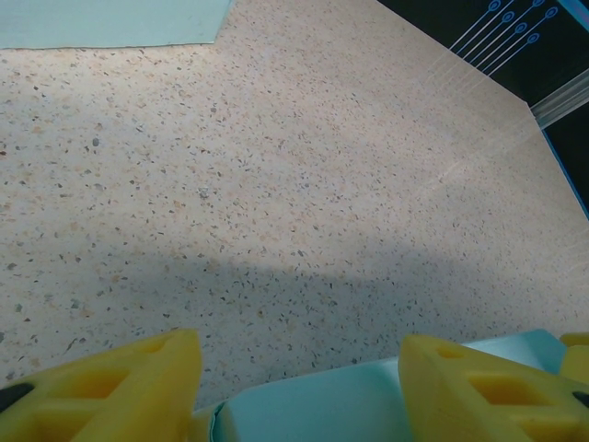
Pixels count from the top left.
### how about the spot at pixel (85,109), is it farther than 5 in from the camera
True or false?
true

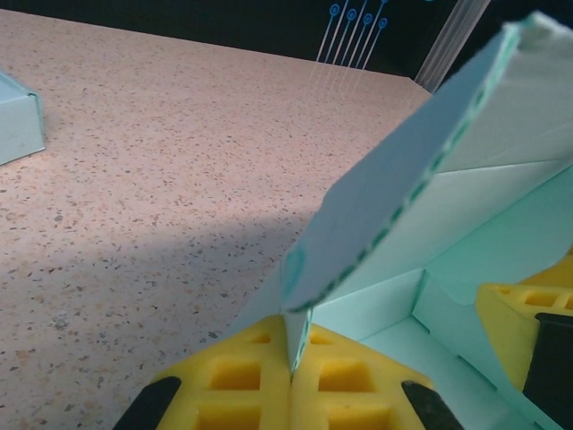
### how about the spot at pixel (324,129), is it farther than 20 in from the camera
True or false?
false

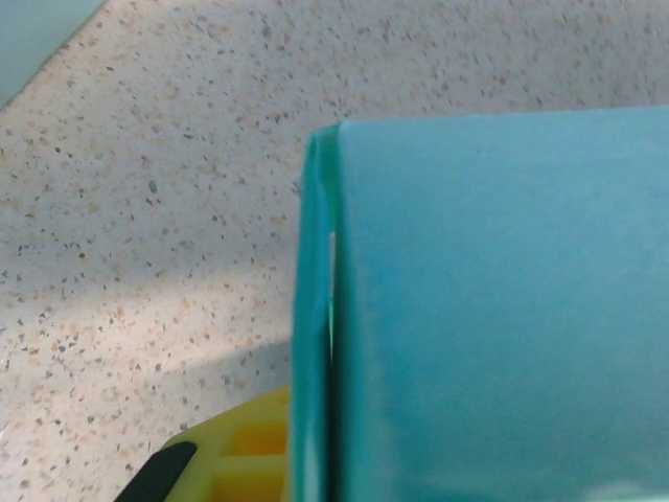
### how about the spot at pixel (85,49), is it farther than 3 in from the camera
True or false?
true

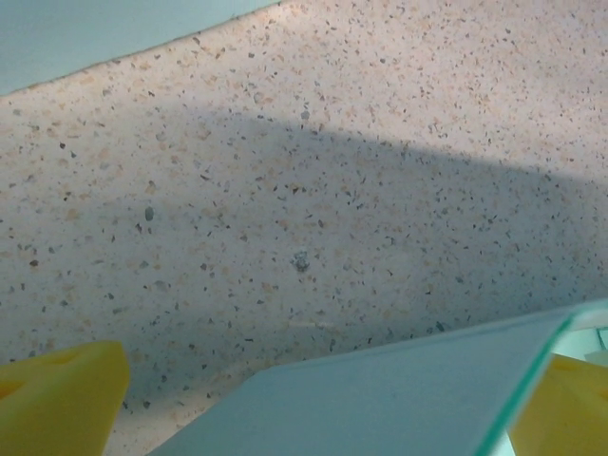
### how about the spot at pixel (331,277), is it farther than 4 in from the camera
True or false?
true

